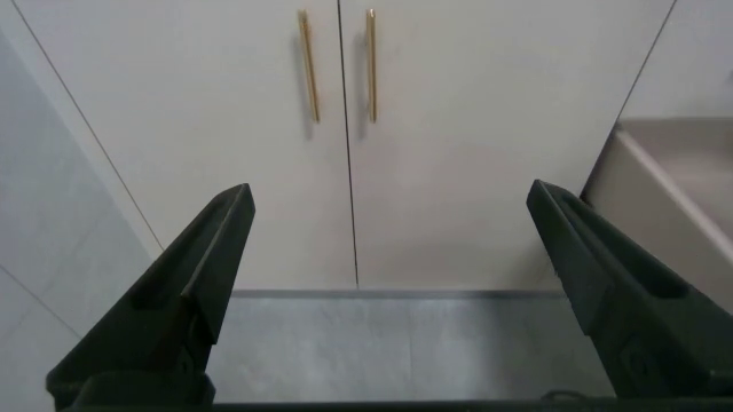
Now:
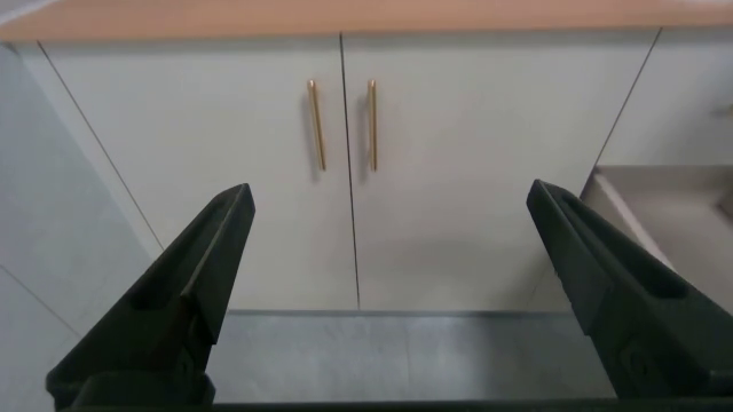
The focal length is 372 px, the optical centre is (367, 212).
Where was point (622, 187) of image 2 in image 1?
[644, 146]
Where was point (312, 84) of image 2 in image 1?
[303, 14]
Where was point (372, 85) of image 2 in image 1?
[371, 15]
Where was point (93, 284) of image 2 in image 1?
[64, 252]
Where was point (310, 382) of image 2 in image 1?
[305, 368]
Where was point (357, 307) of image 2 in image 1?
[356, 287]
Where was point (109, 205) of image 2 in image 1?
[83, 167]
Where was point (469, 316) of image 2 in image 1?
[473, 298]
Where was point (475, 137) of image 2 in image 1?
[486, 85]
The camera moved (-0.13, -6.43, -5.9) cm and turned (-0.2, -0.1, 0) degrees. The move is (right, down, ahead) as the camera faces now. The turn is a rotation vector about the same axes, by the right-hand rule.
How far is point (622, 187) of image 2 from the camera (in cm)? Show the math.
Match in image 1: (644, 146)
Lens distortion: small
Corrected for the turn = (644, 146) rotated by (0.2, 0.1, 0) degrees = (645, 145)
Parallax in y = 145 - 187 = -42 px
Pixels from centre = 145 - 212 = -67 px
Depth = (focal length * move down - pixels from centre * move ahead) / parallax = (372 * (-6.43) - (-67) * (-5.9)) / (-42) = (-2391.96 - 395.3) / (-42) = -2787.26 / (-42) = 66.4 cm
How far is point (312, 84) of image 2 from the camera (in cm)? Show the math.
Match in image 1: (303, 14)
Lens distortion: small
Corrected for the turn = (303, 14) rotated by (0.2, 0.1, 0) degrees = (304, 12)
Parallax in y = 12 - 84 = -72 px
Pixels from centre = 12 - 212 = -200 px
Depth = (focal length * move down - pixels from centre * move ahead) / parallax = (372 * (-6.43) - (-200) * (-5.9)) / (-72) = (-2391.96 - 1180) / (-72) = -3571.96 / (-72) = 49.6 cm
